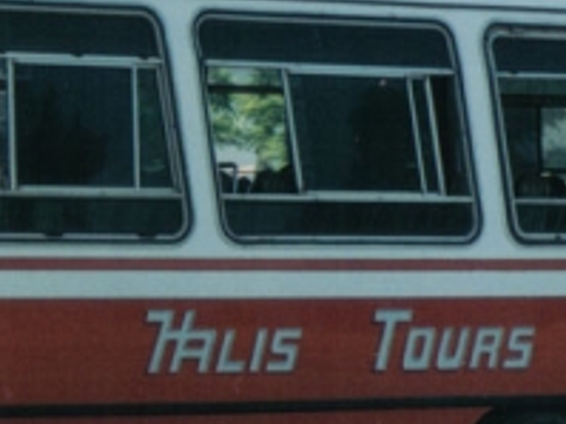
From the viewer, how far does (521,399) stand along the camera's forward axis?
1388cm

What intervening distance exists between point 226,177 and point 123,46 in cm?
79

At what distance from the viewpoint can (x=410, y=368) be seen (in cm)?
1350

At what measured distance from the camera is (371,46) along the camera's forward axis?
44.5 ft

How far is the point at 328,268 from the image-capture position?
13162 millimetres

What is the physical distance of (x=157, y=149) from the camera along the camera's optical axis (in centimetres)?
1267

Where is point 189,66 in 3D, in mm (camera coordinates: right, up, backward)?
(-428, 663, -12834)

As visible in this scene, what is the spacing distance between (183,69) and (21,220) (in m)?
1.19

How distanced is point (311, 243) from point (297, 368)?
586 millimetres

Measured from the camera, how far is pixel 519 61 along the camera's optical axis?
1416cm

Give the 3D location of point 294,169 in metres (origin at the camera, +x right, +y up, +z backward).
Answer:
(0.05, 0.20, -13.13)

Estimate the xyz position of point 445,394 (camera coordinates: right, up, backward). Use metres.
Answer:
(0.78, -0.88, -13.61)

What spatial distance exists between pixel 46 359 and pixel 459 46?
9.58ft

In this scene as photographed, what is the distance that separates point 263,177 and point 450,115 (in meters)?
1.23

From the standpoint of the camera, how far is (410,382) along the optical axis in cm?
1351

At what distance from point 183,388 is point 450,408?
1.59 metres

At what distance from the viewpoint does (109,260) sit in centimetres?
1243

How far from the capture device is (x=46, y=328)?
12207mm
